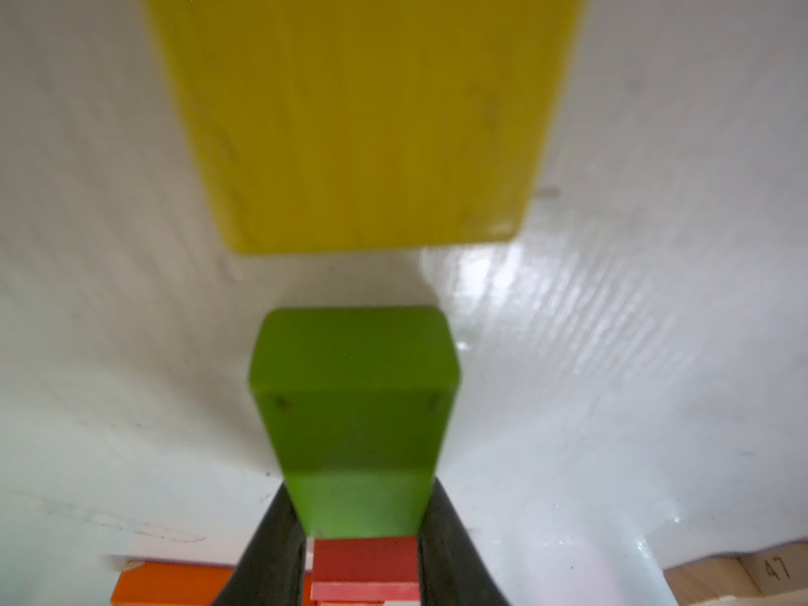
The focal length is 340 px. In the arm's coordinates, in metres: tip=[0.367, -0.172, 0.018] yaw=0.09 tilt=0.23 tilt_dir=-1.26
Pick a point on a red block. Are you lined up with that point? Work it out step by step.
Red block: at (361, 569)
Spot straight below the gripper: (361, 480)
Gap right in the image: about 0.000 m
Gap up in the image: about -0.048 m
Image right, in the arm's axes = (cos(yaw), sin(yaw)) = (cos(0.09), sin(0.09)) = (0.996, 0.090)
Image up, in the arm's axes = (-sin(yaw), cos(yaw)) = (-0.090, 0.996)
Move = gap right * image right + gap up * image up = 0.000 * (0.996, 0.090) + (-0.048) * (-0.090, 0.996) = (0.004, -0.048) m
Target = tip + move = (0.367, -0.172) + (0.004, -0.048) = (0.371, -0.220) m
Length of the move = sqrt(0.004^2 + (-0.048)^2) = 0.048 m
Lined up (within 0.02 m)? 0.048 >= 0.02, so no
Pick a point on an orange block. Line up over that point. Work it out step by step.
Orange block: at (153, 584)
Spot straight below the gripper: (361, 480)
Gap right in the image: about -0.092 m
Gap up in the image: about -0.084 m
Image right, in the arm's axes = (cos(yaw), sin(yaw)) = (cos(0.09), sin(0.09)) = (0.996, 0.090)
Image up, in the arm's axes = (-sin(yaw), cos(yaw)) = (-0.090, 0.996)
Move = gap right * image right + gap up * image up = -0.092 * (0.996, 0.090) + (-0.084) * (-0.090, 0.996) = (-0.084, -0.092) m
Target = tip + move = (0.367, -0.172) + (-0.084, -0.092) = (0.283, -0.264) m
Length of the move = sqrt((-0.084)^2 + (-0.092)^2) = 0.125 m
Lined up before the move (within 0.02 m)? 0.125 >= 0.02, so no
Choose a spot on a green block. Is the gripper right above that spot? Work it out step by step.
Green block: at (388, 346)
Spot straight below the gripper: (361, 480)
Gap right in the image: about 0.003 m
Gap up in the image: about 0.061 m
Image right, in the arm's axes = (cos(yaw), sin(yaw)) = (cos(0.09), sin(0.09)) = (0.996, 0.090)
Image up, in the arm's axes = (-sin(yaw), cos(yaw)) = (-0.090, 0.996)
Move = gap right * image right + gap up * image up = 0.003 * (0.996, 0.090) + 0.061 * (-0.090, 0.996) = (-0.003, 0.061) m
Target = tip + move = (0.367, -0.172) + (-0.003, 0.061) = (0.364, -0.111) m
Length of the move = sqrt((-0.003)^2 + 0.061^2) = 0.061 m
Lined up (within 0.02 m)? 0.061 >= 0.02, so no
